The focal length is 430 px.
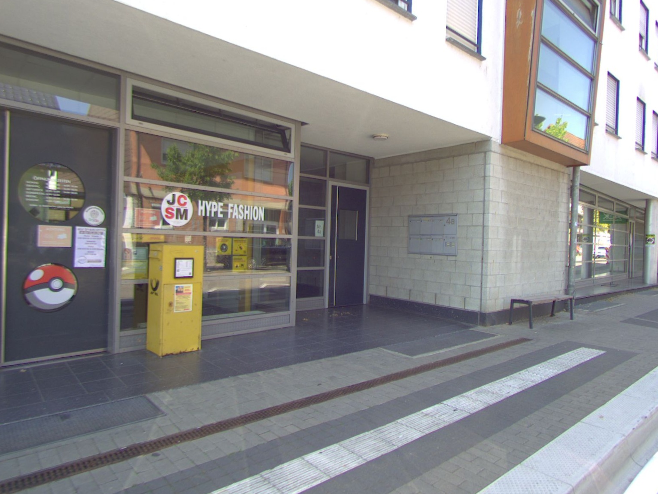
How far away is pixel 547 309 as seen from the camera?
28.2 ft

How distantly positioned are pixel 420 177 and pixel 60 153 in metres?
5.88

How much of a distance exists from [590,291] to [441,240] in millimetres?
5798

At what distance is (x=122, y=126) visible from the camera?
4.72 m

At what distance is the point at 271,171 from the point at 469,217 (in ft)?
11.4

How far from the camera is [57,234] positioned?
4.48m

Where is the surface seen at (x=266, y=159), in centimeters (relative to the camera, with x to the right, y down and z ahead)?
(-106, -142, 719)

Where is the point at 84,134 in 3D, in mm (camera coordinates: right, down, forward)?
(-2616, -1163, 4546)

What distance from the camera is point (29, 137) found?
4.24 meters

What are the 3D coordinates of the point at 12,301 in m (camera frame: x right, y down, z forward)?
(-3.10, 0.51, 4.16)

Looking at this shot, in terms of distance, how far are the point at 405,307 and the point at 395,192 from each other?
2222 millimetres

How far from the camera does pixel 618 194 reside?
14336 millimetres

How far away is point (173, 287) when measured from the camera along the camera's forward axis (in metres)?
4.78

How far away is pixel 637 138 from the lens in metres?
12.1

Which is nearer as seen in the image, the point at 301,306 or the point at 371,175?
the point at 301,306

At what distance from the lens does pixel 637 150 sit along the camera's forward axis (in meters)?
12.2

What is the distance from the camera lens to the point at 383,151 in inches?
334

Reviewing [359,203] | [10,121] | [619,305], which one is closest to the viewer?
[10,121]

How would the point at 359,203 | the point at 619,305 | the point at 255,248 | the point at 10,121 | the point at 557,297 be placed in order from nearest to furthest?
the point at 10,121 → the point at 255,248 → the point at 557,297 → the point at 359,203 → the point at 619,305

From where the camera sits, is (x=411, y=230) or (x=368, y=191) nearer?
(x=411, y=230)

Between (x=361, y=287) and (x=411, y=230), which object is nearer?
(x=411, y=230)

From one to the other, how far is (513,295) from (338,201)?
3630mm

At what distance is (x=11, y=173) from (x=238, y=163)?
3.64 metres
